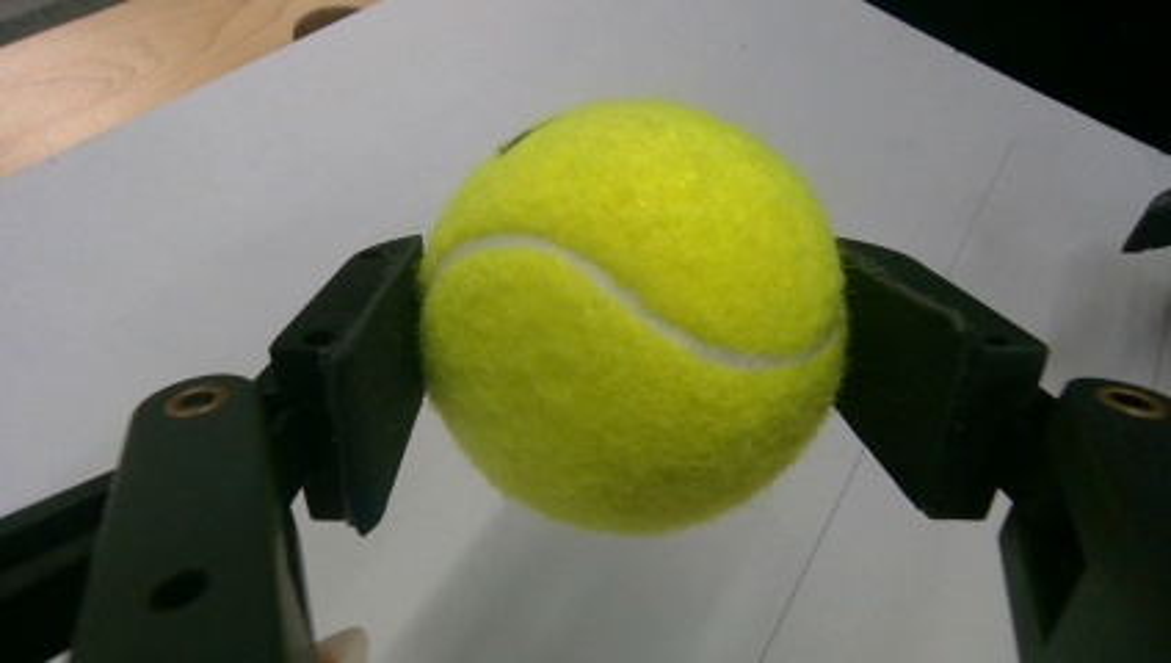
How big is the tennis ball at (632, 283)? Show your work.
True size ≈ 6.5 cm
Edges: (632, 103), (632, 531)
Apparent size = 531 - 103 = 428 px
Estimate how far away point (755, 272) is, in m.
0.080
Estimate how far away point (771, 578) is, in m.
0.184
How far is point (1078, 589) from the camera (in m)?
0.060
